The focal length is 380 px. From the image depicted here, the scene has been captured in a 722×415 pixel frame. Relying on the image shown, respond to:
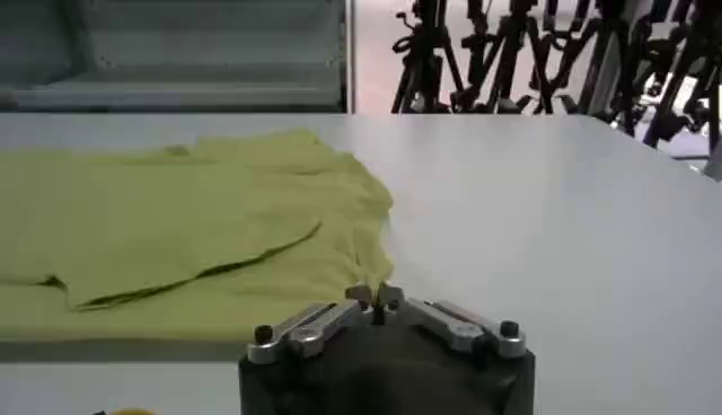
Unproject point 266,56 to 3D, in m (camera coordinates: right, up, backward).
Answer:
(-0.347, 0.554, -1.310)

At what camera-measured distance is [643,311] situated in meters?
0.23

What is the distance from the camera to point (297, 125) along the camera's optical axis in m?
0.55

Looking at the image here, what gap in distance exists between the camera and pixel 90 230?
289 mm

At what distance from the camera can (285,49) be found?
1.30m

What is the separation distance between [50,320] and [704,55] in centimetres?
152.9

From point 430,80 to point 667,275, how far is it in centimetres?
85.8

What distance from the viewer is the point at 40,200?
1.092 feet

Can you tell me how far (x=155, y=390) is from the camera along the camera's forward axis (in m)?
0.18

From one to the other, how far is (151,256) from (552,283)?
0.28 metres

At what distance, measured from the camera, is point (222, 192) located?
0.34 meters

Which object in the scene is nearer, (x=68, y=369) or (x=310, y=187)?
(x=68, y=369)

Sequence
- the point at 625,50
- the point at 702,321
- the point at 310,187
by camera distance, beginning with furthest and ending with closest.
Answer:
the point at 625,50, the point at 310,187, the point at 702,321

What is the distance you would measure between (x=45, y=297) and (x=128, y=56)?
4.594 ft

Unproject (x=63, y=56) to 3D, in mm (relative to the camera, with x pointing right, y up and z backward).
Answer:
(-996, 520, -1220)

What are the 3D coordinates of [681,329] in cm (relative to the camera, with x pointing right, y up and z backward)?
(18.9, -6.9, -22.0)

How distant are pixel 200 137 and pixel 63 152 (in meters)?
0.15

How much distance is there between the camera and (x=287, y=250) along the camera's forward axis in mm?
268

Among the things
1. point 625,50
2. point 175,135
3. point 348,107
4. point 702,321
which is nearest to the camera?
point 702,321

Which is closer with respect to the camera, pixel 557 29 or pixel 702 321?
pixel 702 321

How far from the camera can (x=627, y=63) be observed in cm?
102.8

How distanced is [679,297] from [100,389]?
13.64 inches
